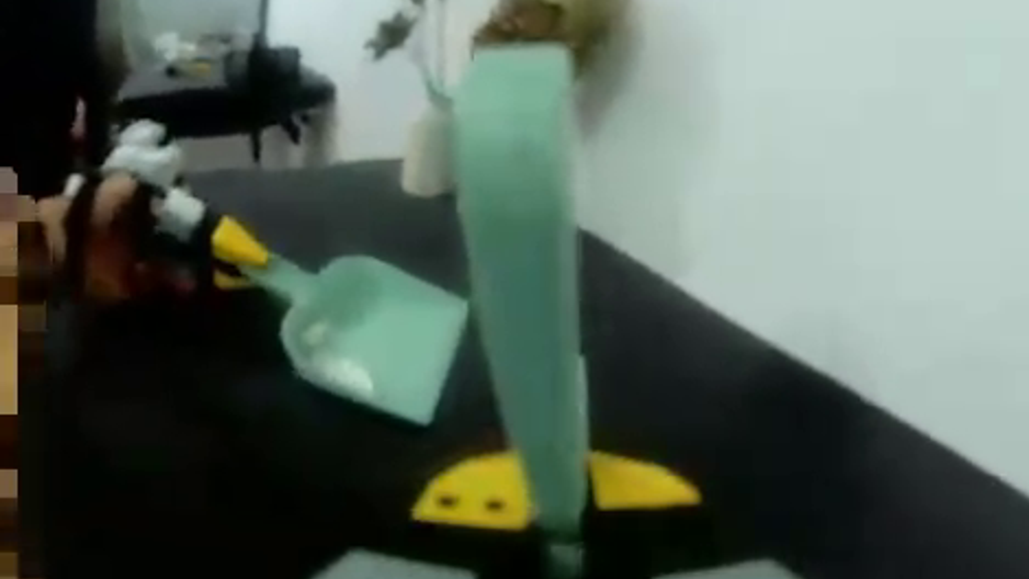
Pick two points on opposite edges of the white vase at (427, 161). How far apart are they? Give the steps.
Actual size ~ 11.7 cm
Edge pixels: (427, 110), (427, 196)
Size in pixels = 196 - 110 = 86 px
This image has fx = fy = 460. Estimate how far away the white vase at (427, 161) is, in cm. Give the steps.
Depth = focal length * actual size / size in pixels = 460 * 11.7 / 86 = 62.6 cm
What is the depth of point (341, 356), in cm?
30.3
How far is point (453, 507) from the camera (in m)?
0.079
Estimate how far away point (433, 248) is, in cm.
49.5
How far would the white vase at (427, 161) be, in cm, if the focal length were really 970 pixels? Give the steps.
Depth = focal length * actual size / size in pixels = 970 * 11.7 / 86 = 132.0 cm
